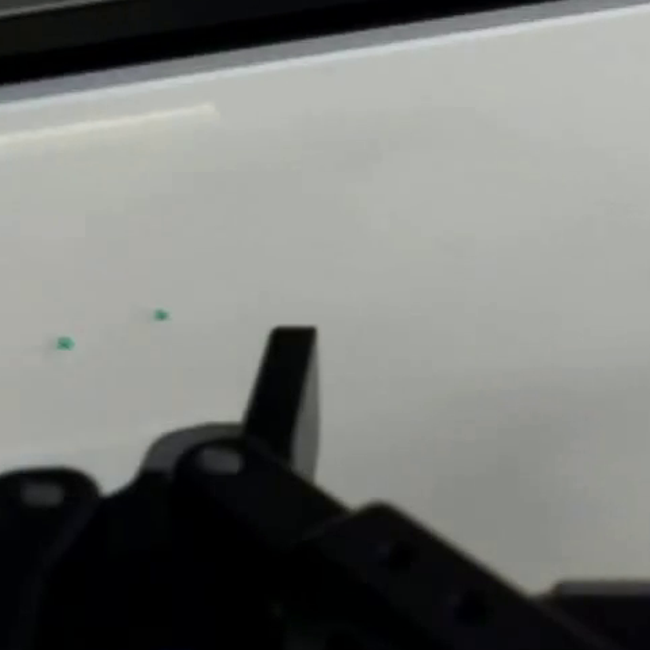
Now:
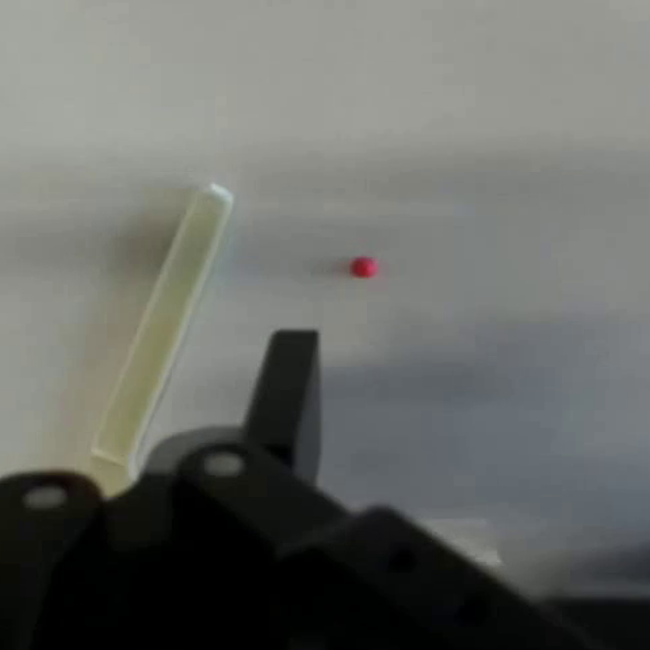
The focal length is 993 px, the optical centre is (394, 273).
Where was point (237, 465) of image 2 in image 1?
on the gripper
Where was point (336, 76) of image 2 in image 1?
out of view
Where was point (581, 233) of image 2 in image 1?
out of view
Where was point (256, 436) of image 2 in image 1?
on the gripper
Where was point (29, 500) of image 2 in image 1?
on the gripper
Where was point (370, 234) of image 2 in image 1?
out of view
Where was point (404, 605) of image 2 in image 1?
on the gripper
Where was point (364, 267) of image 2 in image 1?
out of view
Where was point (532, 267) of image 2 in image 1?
out of view
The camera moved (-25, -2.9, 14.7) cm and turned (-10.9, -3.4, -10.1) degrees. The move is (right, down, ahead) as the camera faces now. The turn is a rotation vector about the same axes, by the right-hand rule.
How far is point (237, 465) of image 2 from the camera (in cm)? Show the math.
Match in image 1: it moves with the camera, so can't triangulate
Estimated depth ≈ 11.4 cm
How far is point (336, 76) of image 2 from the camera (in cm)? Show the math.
Match in image 1: out of view, so can't triangulate
Estimated depth ≈ 19.8 cm
